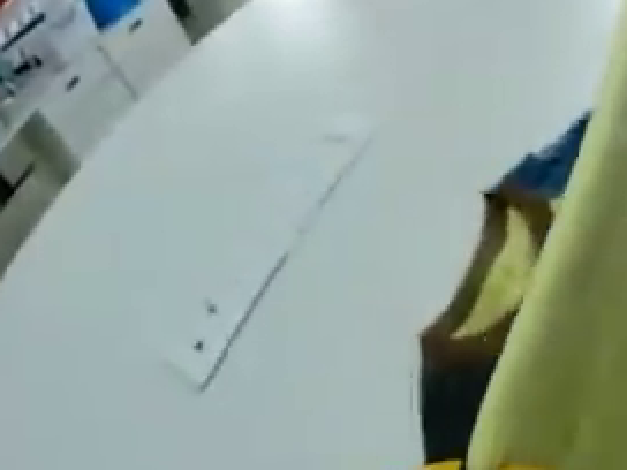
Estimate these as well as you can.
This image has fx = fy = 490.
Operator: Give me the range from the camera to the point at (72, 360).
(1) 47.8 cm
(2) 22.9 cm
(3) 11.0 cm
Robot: (1)
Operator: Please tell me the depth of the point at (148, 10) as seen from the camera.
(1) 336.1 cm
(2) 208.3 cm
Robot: (2)
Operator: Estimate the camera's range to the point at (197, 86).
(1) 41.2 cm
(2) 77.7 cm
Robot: (2)
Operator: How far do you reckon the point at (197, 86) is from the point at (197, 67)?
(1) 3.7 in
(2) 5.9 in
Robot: (1)
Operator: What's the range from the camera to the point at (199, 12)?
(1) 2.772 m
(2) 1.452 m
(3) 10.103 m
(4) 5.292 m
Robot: (1)
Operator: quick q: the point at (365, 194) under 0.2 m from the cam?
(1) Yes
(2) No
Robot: (2)
